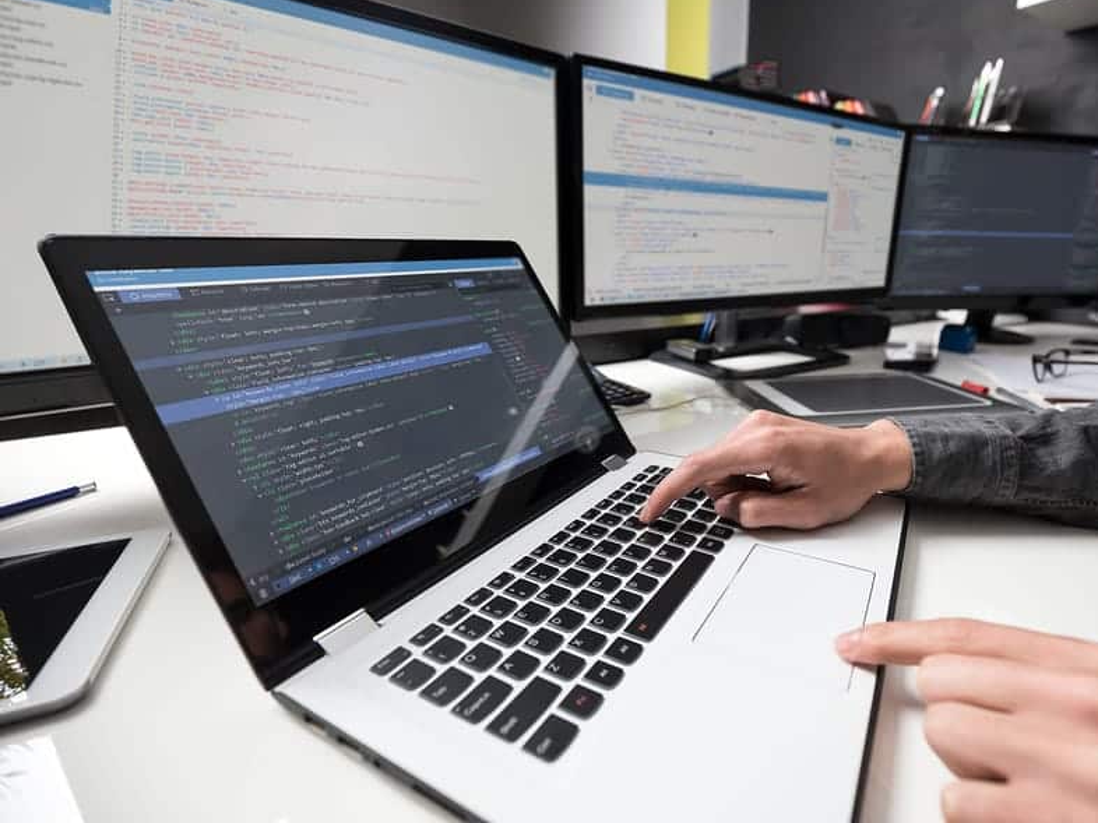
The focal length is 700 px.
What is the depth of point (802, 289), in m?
1.009
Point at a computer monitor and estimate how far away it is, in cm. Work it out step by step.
Pixel: (724, 196)
Edge pixels: (576, 182), (891, 218)
Apparent size = √((891 - 576)² + (218 - 182)²) = 317 px
True size ≈ 40.1 cm
Distance from the camera = focal length · true size / apparent size = 700 · 40.1 / 317 = 88.5 cm
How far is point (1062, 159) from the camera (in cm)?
117.4
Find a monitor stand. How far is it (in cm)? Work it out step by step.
Pixel: (741, 348)
Edge pixels: (653, 354), (850, 359)
Apparent size = √((850 - 653)² + (359 - 354)²) = 197 px
True size ≈ 28.4 cm
Distance from the camera = focal length · true size / apparent size = 700 · 28.4 / 197 = 100.9 cm
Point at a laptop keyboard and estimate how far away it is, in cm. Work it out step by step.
Pixel: (562, 619)
Edge pixels: (436, 706), (713, 510)
Apparent size = √((713 - 436)² + (706 - 510)²) = 339 px
True size ≈ 18.4 cm
Distance from the camera = focal length · true size / apparent size = 700 · 18.4 / 339 = 38.0 cm
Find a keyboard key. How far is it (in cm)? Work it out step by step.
Pixel: (669, 595)
Edge pixels: (636, 636), (706, 554)
Apparent size = √((706 - 636)² + (636 - 554)²) = 108 px
True size ≈ 6.3 cm
Distance from the camera = focal length · true size / apparent size = 700 · 6.3 / 108 = 40.8 cm
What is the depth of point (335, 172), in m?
0.602
